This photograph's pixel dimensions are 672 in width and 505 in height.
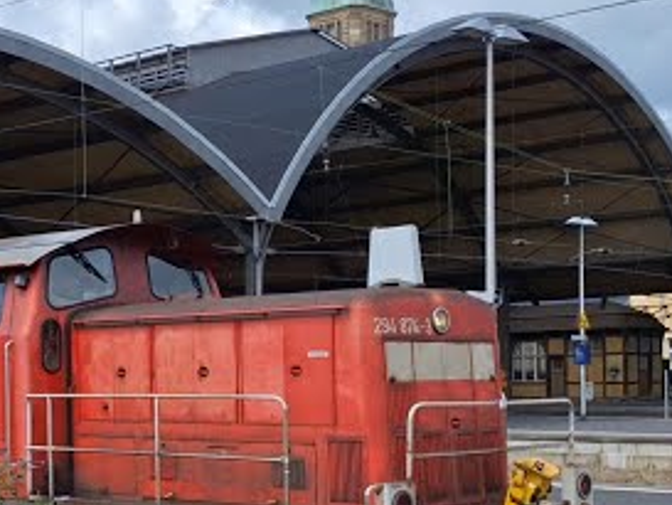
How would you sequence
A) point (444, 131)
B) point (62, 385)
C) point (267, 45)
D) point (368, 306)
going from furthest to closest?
point (267, 45)
point (444, 131)
point (62, 385)
point (368, 306)

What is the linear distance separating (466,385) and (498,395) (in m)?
0.48

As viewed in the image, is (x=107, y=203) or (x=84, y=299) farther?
(x=107, y=203)

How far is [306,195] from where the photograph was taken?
39121 millimetres

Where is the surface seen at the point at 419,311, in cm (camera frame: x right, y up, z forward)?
(59, -42, 860)

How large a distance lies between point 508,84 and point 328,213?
8.31 meters

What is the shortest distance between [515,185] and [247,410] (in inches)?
1363

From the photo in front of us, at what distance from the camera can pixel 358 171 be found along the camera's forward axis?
3858cm

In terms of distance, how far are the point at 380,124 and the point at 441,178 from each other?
184 inches

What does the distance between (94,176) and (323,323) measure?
22913mm

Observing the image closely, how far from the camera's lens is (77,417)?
987 centimetres

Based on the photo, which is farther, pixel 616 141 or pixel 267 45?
pixel 267 45

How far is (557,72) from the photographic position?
34.7 metres

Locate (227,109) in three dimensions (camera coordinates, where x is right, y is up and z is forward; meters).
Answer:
(-2.97, 3.87, 33.00)

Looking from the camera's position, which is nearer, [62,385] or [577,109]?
[62,385]

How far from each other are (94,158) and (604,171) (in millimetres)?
18388

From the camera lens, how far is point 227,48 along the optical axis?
183ft

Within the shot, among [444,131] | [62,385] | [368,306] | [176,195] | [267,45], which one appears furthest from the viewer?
[267,45]

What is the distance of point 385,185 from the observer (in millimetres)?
39690

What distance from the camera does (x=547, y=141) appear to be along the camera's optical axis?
39.0 m

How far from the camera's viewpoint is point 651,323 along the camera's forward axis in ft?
177

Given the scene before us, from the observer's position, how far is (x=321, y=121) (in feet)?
93.0

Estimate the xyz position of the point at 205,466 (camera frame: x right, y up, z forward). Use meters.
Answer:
(-1.00, -1.64, 9.05)
